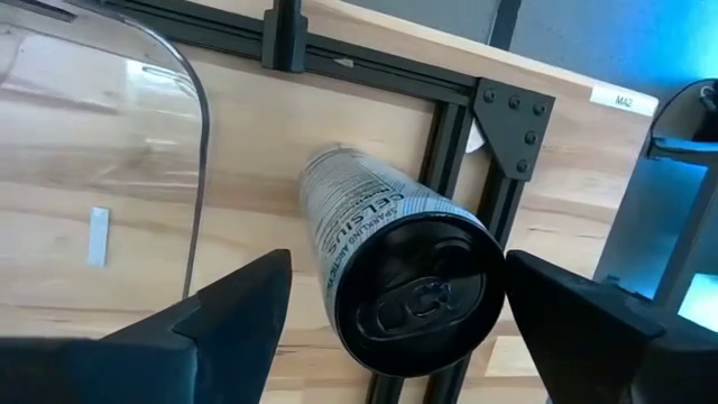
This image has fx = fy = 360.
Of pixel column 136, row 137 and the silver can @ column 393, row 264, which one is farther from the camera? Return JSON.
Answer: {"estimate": "pixel column 136, row 137"}
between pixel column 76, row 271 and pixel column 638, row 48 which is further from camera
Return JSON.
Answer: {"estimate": "pixel column 638, row 48"}
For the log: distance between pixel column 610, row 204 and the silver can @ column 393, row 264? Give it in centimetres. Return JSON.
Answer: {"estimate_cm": 29.4}
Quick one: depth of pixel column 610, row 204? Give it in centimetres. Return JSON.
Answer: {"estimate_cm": 31.2}
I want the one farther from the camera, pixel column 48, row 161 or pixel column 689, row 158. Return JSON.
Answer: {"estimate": "pixel column 689, row 158"}
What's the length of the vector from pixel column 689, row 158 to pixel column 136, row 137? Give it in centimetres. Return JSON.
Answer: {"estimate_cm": 163.7}
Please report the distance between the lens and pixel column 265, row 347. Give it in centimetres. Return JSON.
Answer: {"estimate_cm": 8.7}
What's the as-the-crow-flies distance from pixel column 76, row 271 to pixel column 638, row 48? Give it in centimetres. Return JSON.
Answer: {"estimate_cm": 155.2}
